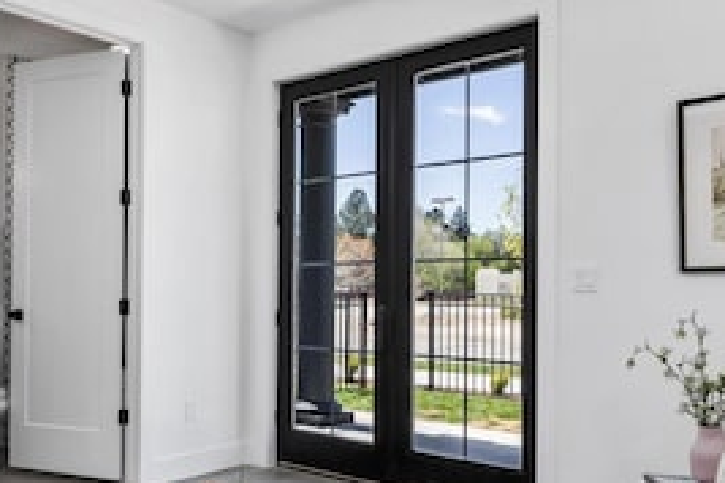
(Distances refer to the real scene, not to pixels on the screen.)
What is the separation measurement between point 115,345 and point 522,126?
2476 millimetres

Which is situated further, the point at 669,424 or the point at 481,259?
the point at 481,259

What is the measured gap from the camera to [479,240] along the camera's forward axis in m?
3.96

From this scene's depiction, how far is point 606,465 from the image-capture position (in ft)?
11.0

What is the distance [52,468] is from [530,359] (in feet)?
9.15

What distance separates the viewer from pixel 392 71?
172 inches

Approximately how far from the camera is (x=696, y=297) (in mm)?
3185

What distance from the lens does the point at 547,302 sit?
357cm

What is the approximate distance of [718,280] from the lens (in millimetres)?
3139

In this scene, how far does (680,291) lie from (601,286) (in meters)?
0.33

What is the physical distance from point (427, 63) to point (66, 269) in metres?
2.35

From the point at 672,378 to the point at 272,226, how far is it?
8.28ft

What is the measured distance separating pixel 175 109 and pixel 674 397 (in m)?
3.03

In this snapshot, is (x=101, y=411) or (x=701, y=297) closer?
(x=701, y=297)

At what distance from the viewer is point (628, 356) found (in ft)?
10.9

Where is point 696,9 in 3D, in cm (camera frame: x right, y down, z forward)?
(134, -93, 328)

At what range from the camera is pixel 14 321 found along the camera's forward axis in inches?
183

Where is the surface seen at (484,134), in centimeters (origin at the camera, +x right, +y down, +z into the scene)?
(61, -53, 399)

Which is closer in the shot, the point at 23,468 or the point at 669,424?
the point at 669,424

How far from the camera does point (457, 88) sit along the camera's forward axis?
412 cm

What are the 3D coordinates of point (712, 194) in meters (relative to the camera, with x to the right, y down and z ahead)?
(1.38, -0.18, 3.16)
